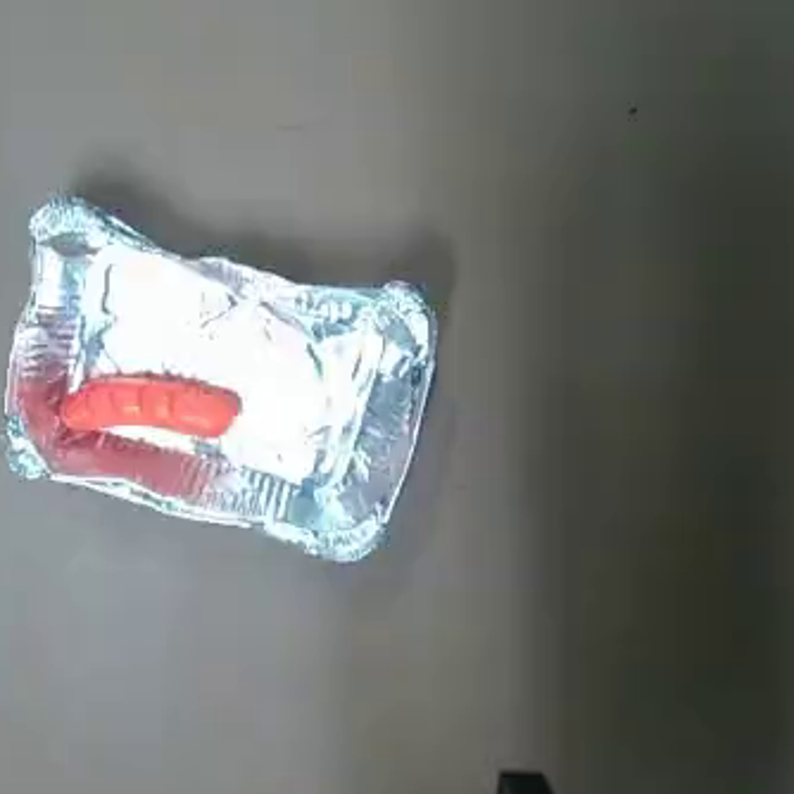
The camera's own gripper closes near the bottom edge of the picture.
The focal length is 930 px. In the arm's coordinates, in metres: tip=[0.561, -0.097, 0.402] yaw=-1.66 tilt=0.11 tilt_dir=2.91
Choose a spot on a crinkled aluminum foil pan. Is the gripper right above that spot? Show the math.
Crinkled aluminum foil pan: at (300, 462)
Spot straight below the gripper: (287, 413)
Gap right in the image ≈ 0.008 m
Gap up in the image ≈ -0.027 m
Image right, in the arm's axes = (cos(yaw), sin(yaw)) = (cos(-1.66), sin(-1.66)) = (-0.089, -0.996)
Image up, in the arm's axes = (-sin(yaw), cos(yaw)) = (0.996, -0.089)
Move = gap right · image right + gap up · image up = 0.008 · (-0.089, -0.996) + (-0.027) · (0.996, -0.089) = (-0.028, -0.006) m
Target = tip + move = (0.561, -0.097) + (-0.028, -0.006) = (0.533, -0.103) m
Length of the move = √((-0.028)² + (-0.006)²) = 0.029 m
Lined up (within 0.02 m)? 0.029 ≥ 0.02, so no
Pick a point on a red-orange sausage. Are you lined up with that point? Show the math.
Red-orange sausage: at (146, 405)
Spot straight below the gripper: (287, 413)
Gap right in the image ≈ -0.081 m
Gap up in the image ≈ 0.006 m
Image right, in the arm's axes = (cos(yaw), sin(yaw)) = (cos(-1.66), sin(-1.66)) = (-0.089, -0.996)
Image up, in the arm's axes = (-sin(yaw), cos(yaw)) = (0.996, -0.089)
Move = gap right · image right + gap up · image up = -0.081 · (-0.089, -0.996) + 0.006 · (0.996, -0.089) = (0.013, 0.080) m
Target = tip + move = (0.561, -0.097) + (0.013, 0.080) = (0.574, -0.017) m
Length of the move = √(0.013² + 0.080²) = 0.081 m
Lined up (within 0.02 m)? 0.081 ≥ 0.02, so no
